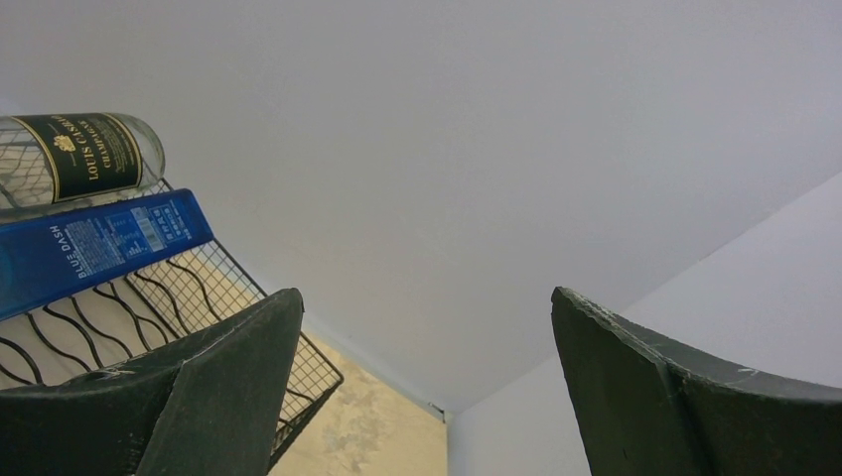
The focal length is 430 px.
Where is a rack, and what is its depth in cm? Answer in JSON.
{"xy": [106, 324], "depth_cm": 46.4}
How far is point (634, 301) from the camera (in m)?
0.694
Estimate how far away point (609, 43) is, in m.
0.516
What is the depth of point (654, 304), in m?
0.665
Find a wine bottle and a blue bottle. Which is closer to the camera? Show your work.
Wine bottle: pixel (79, 159), depth ≈ 35.5 cm
Blue bottle: pixel (71, 250), depth ≈ 31.5 cm
Compare the depths: 31.5 < 35.5
Closer to the camera: blue bottle
